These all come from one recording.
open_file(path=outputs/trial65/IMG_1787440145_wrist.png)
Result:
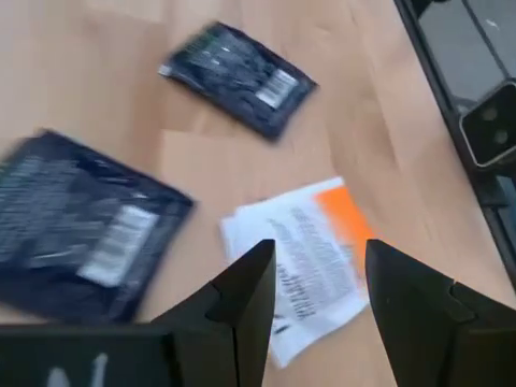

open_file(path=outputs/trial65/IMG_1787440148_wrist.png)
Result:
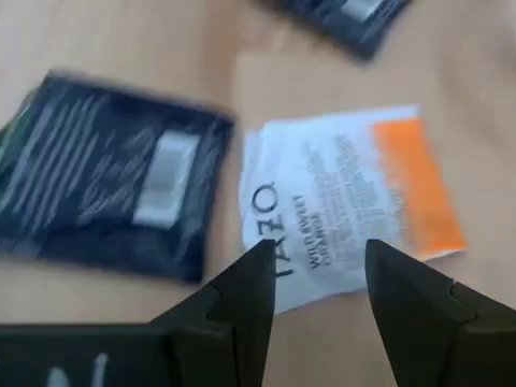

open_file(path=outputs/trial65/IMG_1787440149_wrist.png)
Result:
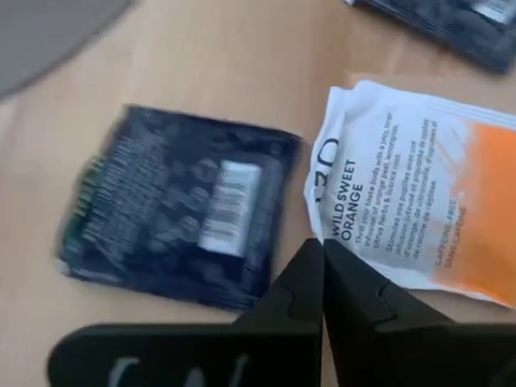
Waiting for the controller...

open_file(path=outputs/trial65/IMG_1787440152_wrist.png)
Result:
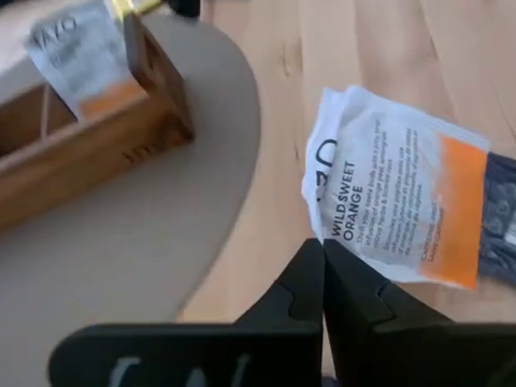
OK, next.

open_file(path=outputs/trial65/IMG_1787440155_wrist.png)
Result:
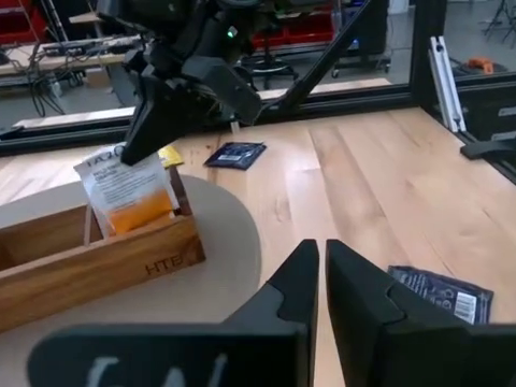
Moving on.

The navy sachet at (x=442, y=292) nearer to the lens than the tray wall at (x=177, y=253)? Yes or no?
Yes
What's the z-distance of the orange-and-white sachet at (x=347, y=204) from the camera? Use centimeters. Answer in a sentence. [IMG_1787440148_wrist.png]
The depth is 12.4 centimetres.
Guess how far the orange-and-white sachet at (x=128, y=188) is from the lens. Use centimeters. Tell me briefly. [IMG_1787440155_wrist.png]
30.0 centimetres or so.
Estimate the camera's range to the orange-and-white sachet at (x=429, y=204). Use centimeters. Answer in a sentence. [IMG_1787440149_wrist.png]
The depth is 10.5 centimetres.
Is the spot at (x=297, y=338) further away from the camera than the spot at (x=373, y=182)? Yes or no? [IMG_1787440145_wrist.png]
No
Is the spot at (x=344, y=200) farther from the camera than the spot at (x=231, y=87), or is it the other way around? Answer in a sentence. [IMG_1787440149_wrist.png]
The spot at (x=231, y=87) sits farther back.
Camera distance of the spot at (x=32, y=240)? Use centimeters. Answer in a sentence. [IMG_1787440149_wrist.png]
It's 13.0 centimetres away.
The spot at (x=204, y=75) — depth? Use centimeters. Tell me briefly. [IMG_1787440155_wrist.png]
Maybe 23.2 centimetres.
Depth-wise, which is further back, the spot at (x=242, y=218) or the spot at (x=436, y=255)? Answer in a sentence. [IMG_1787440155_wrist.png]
The spot at (x=242, y=218) is the more distant one.
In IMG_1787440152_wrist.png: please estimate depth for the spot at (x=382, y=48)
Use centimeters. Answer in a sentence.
It's about 24.1 centimetres away.
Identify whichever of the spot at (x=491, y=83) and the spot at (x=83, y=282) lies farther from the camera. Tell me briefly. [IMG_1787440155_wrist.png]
The spot at (x=491, y=83).
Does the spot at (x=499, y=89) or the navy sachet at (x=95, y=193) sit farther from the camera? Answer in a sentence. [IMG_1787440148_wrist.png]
The spot at (x=499, y=89) lies farther out.
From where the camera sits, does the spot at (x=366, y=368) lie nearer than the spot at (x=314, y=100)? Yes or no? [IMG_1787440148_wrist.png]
Yes
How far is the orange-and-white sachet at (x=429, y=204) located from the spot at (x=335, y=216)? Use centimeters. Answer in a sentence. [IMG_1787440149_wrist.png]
They're about 3.0 centimetres apart.
